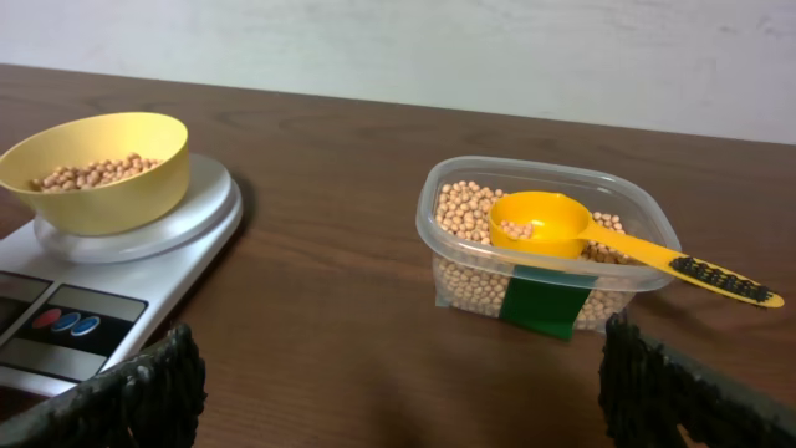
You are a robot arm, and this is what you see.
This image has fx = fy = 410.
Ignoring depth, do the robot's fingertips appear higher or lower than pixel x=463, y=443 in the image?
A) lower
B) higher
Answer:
B)
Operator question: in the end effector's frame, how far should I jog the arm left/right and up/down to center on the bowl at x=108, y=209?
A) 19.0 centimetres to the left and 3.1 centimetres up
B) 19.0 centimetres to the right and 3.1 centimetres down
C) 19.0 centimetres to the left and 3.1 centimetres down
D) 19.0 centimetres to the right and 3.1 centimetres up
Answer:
C)
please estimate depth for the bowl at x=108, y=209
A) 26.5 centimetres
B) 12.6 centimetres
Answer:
A)
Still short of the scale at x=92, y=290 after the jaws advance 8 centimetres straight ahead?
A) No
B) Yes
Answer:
B)
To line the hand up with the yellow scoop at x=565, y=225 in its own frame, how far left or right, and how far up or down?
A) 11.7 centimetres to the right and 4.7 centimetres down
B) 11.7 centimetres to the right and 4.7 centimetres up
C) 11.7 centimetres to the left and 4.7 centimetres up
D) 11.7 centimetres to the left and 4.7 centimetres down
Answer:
A)
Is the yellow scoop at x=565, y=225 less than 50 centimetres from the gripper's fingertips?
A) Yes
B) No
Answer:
A)
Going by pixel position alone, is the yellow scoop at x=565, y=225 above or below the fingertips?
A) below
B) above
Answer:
B)
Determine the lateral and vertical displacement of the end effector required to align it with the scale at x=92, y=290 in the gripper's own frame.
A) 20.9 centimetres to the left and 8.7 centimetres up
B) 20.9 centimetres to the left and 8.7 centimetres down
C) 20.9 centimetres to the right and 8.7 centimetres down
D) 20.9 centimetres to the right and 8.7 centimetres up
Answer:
B)
